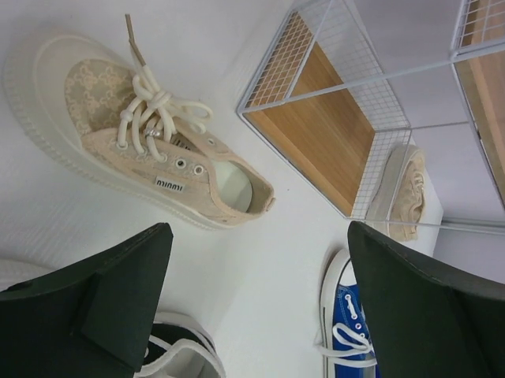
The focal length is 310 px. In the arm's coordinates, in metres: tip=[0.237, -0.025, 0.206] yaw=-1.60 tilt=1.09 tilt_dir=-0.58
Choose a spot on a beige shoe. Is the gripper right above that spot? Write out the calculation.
Beige shoe: at (100, 114)
Going straight down, the gripper lands at: (113, 208)
Offset right in the image ≈ -0.024 m
Offset up in the image ≈ 0.078 m
Image right, in the arm's axes = (cos(yaw), sin(yaw)) = (cos(-1.60), sin(-1.60)) = (-0.029, -1.000)
Image up, in the arm's axes = (-sin(yaw), cos(yaw)) = (1.000, -0.029)
Move = offset right × image right + offset up × image up = -0.024 × (-0.029, -1.000) + 0.078 × (1.000, -0.029) = (0.079, 0.022) m
Target = tip + move = (0.237, -0.025) + (0.079, 0.022) = (0.316, -0.003) m
Length of the move = √(0.079² + 0.022²) = 0.082 m
Lined up (within 0.02 m)? 0.082 ≥ 0.02, so no
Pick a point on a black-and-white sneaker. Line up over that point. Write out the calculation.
Black-and-white sneaker: at (174, 344)
Going straight down, the gripper lands at: (113, 208)
Offset right in the image ≈ 0.018 m
Offset up in the image ≈ -0.109 m
Image right, in the arm's axes = (cos(yaw), sin(yaw)) = (cos(-1.60), sin(-1.60)) = (-0.029, -1.000)
Image up, in the arm's axes = (-sin(yaw), cos(yaw)) = (1.000, -0.029)
Move = offset right × image right + offset up × image up = 0.018 × (-0.029, -1.000) + (-0.109) × (1.000, -0.029) = (-0.110, -0.015) m
Target = tip + move = (0.237, -0.025) + (-0.110, -0.015) = (0.127, -0.040) m
Length of the move = √((-0.110)² + (-0.015)²) = 0.111 m
Lined up to begin with (within 0.02 m)? 0.111 ≥ 0.02, so no
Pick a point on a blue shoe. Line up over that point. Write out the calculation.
Blue shoe: at (346, 348)
Going straight down, the gripper lands at: (113, 208)
Offset right in the image ≈ 0.338 m
Offset up in the image ≈ -0.245 m
Image right, in the arm's axes = (cos(yaw), sin(yaw)) = (cos(-1.60), sin(-1.60)) = (-0.029, -1.000)
Image up, in the arm's axes = (-sin(yaw), cos(yaw)) = (1.000, -0.029)
Move = offset right × image right + offset up × image up = 0.338 × (-0.029, -1.000) + (-0.245) × (1.000, -0.029) = (-0.255, -0.331) m
Target = tip + move = (0.237, -0.025) + (-0.255, -0.331) = (-0.018, -0.356) m
Length of the move = √((-0.255)² + (-0.331)²) = 0.418 m
Lined up to begin with (within 0.02 m)? 0.418 ≥ 0.02, so no
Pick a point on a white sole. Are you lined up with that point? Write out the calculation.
White sole: at (44, 137)
Going straight down, the gripper lands at: (113, 208)
Offset right in the image ≈ -0.056 m
Offset up in the image ≈ 0.061 m
Image right, in the arm's axes = (cos(yaw), sin(yaw)) = (cos(-1.60), sin(-1.60)) = (-0.029, -1.000)
Image up, in the arm's axes = (-sin(yaw), cos(yaw)) = (1.000, -0.029)
Move = offset right × image right + offset up × image up = -0.056 × (-0.029, -1.000) + 0.061 × (1.000, -0.029) = (0.063, 0.054) m
Target = tip + move = (0.237, -0.025) + (0.063, 0.054) = (0.300, 0.029) m
Length of the move = √(0.063² + 0.054²) = 0.083 m
Lined up (within 0.02 m)? 0.083 ≥ 0.02, so no
